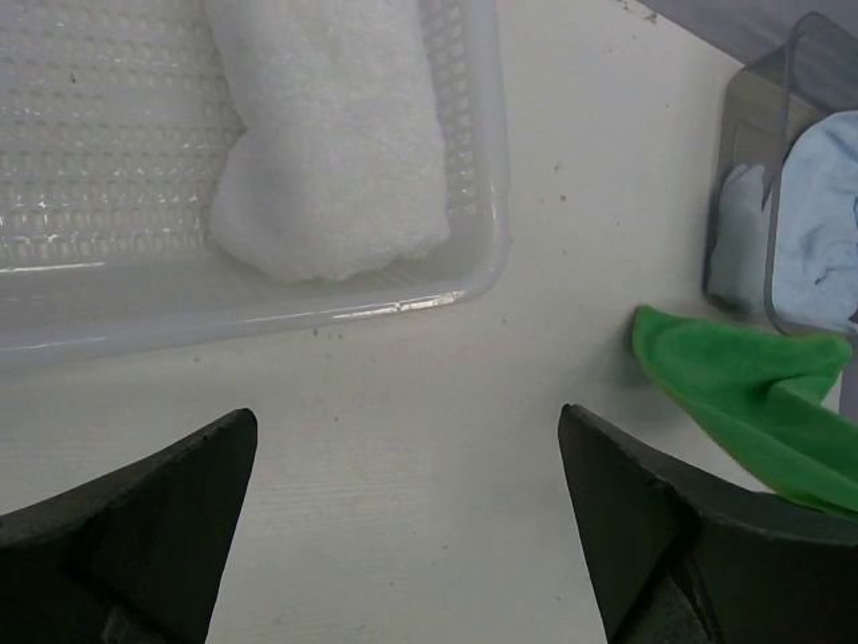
Question: which way does the white towel at (331, 188) need to move to get to the green towel at (752, 388)? left or right?
[A] left
[B] right
Answer: [B] right

Question: For the green towel at (752, 388) to reach the white towel at (331, 188), which vertical direction in the image does it need to move?
[A] up
[B] down
Answer: [A] up

Question: Would carrying the green towel at (752, 388) to the white towel at (331, 188) move it farther from the camera or closer to the camera?
[A] farther
[B] closer
Answer: [B] closer

